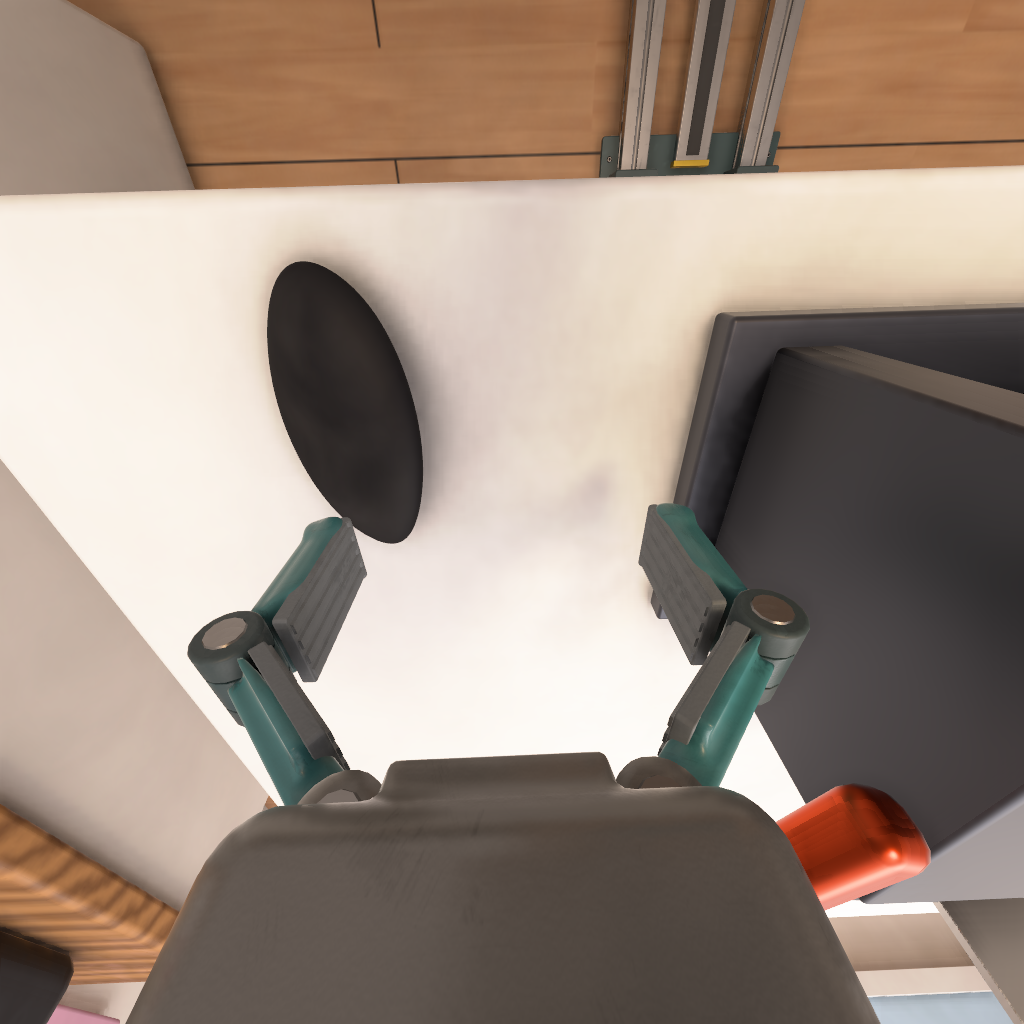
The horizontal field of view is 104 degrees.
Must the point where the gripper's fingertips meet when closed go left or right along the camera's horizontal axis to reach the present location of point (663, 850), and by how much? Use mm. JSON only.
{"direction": "right", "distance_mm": 20}

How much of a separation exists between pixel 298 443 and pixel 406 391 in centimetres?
5.1

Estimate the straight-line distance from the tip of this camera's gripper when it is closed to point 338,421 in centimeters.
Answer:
7.0

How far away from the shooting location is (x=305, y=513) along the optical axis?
0.190 metres

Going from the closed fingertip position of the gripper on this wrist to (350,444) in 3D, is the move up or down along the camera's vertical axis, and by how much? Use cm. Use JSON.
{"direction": "up", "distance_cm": 3.4}

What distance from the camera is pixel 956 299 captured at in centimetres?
14.7

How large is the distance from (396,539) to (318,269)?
0.101m

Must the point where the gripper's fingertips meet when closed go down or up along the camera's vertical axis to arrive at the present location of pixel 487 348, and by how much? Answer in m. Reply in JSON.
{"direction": "up", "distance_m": 0.072}

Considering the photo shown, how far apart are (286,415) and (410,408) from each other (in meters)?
0.050

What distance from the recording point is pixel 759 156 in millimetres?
658

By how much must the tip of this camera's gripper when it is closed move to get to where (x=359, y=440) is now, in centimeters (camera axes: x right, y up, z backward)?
(-5.1, 3.5, -0.6)

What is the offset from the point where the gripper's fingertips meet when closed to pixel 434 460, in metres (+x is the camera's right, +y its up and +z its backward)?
(-0.031, 0.032, -0.041)

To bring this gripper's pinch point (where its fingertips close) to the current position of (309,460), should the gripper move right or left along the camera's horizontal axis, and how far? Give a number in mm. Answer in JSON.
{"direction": "left", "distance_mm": 76}

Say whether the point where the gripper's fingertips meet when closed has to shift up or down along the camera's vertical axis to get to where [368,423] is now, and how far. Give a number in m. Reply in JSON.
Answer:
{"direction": "up", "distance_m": 0.040}

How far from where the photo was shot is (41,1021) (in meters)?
0.484

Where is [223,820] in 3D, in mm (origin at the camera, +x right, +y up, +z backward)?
(-508, -543, -699)

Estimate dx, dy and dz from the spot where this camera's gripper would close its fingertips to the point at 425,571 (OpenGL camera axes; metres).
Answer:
(-0.042, -0.022, -0.076)

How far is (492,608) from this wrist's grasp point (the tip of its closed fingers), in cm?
10.3

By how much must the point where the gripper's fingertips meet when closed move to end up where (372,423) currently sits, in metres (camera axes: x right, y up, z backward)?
(-0.045, 0.040, -0.003)

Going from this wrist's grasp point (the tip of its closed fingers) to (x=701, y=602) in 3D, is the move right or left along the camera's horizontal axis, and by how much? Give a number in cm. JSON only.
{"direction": "right", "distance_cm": 5.0}
